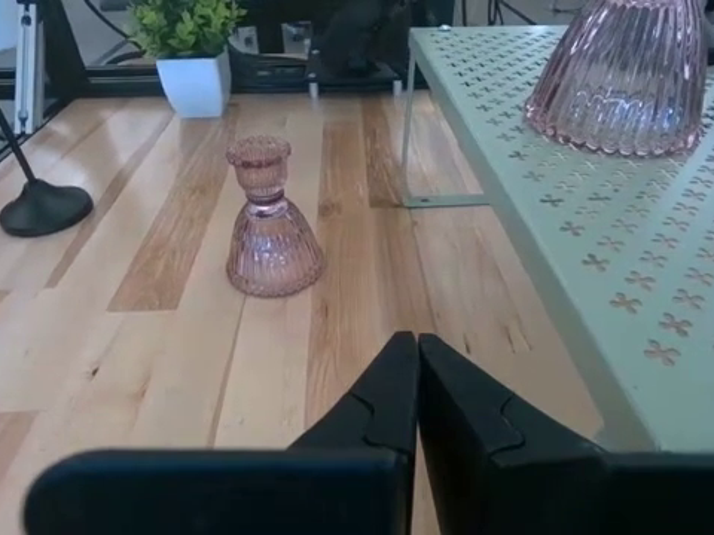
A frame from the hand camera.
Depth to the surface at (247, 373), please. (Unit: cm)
approx. 27.2 centimeters
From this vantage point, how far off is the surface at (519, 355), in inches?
approx. 10.9 inches
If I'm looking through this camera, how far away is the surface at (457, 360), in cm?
approx. 8.9 centimeters
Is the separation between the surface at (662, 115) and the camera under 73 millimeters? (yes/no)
no
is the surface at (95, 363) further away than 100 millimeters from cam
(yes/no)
yes
